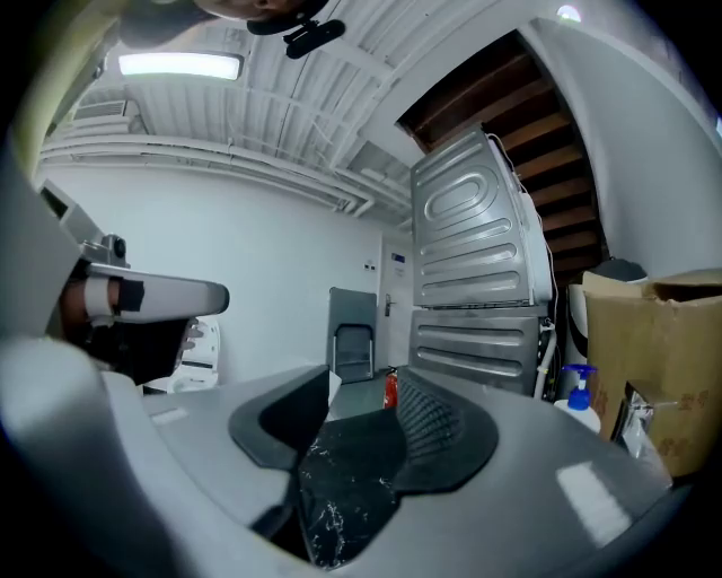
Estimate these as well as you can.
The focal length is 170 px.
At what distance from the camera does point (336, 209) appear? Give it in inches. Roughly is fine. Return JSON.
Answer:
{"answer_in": 84}
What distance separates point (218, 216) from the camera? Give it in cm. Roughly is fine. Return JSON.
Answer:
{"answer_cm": 143}
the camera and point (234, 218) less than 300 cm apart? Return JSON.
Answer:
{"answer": true}
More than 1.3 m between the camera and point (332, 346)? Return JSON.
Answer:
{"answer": true}
